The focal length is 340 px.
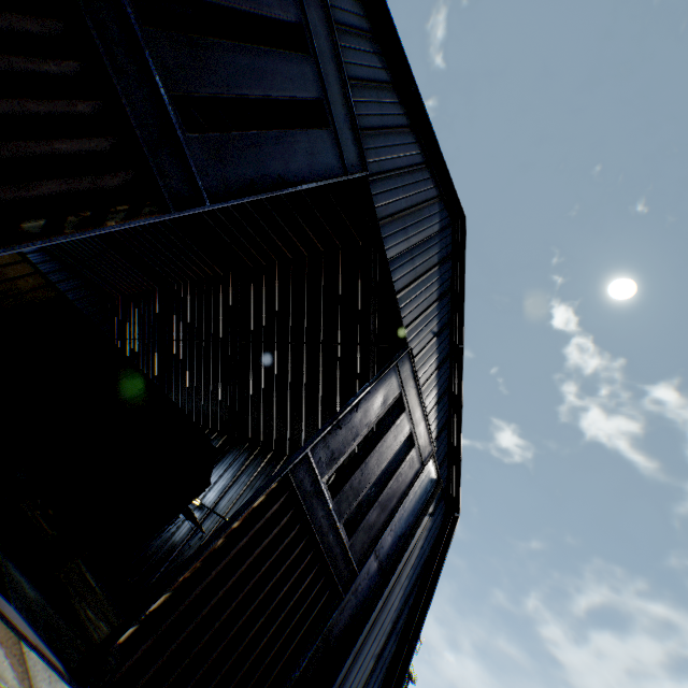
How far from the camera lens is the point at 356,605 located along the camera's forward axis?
33.4 feet

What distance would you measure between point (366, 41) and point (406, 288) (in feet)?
24.3

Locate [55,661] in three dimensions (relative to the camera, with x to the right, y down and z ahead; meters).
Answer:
(-3.90, 4.30, 4.65)

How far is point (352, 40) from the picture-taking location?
9.65 meters

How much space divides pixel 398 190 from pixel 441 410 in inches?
342

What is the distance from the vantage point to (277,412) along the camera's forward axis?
23.4 m

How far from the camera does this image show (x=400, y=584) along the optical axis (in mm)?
12109

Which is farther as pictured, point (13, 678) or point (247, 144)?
point (247, 144)

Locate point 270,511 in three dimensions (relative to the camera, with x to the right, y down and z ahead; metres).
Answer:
(-1.61, 3.66, 7.53)

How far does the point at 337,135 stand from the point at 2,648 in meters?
10.7

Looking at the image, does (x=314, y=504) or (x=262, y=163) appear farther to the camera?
(x=314, y=504)

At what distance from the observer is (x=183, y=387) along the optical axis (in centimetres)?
3259

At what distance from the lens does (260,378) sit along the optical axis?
24656mm

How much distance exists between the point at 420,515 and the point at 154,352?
34.2 meters

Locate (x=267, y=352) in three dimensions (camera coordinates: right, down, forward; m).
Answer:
(-5.41, 0.57, 24.20)

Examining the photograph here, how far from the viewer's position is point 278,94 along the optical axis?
756 cm

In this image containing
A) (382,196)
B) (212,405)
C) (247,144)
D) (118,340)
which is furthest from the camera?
(118,340)

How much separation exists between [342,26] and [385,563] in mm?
16035

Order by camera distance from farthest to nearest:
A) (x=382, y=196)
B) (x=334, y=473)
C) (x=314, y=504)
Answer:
(x=334, y=473) → (x=382, y=196) → (x=314, y=504)

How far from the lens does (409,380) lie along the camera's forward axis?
12.0m

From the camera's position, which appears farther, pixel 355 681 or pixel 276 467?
pixel 276 467

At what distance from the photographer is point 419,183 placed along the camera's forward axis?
12.7 metres

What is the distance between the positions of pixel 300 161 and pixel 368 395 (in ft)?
21.0
